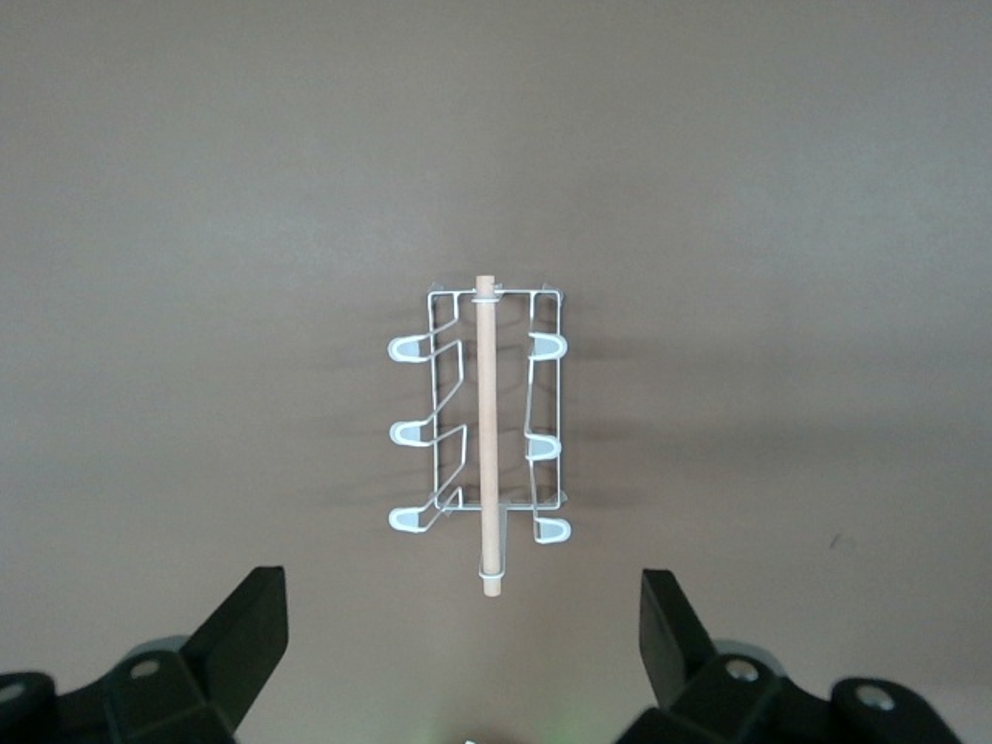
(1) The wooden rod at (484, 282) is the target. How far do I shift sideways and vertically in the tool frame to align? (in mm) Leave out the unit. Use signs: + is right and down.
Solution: -2, -107
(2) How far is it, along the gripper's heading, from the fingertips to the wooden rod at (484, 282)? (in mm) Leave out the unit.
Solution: 283
